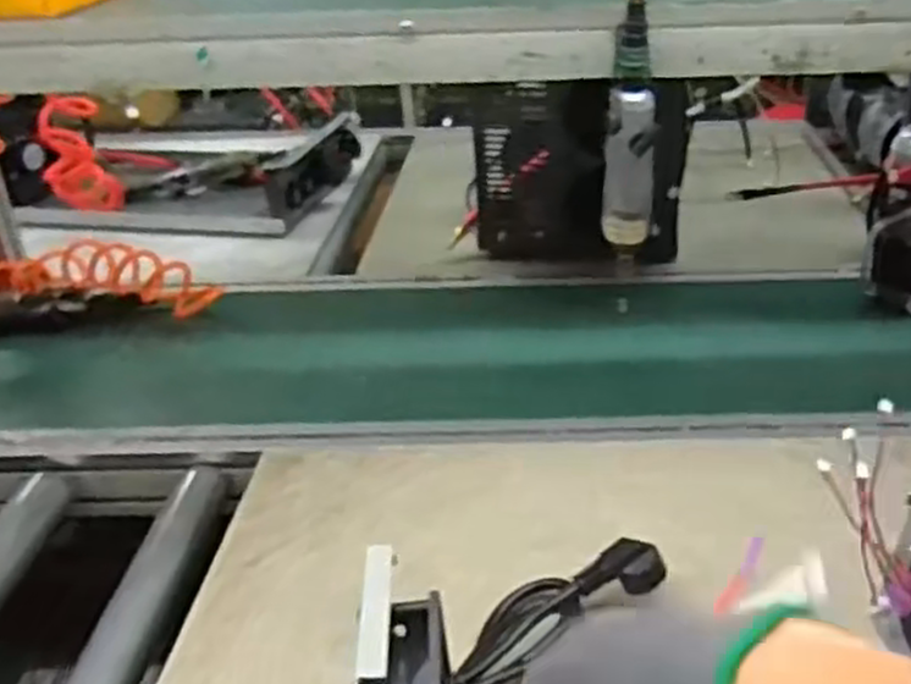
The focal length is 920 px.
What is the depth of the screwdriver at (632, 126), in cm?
78.0
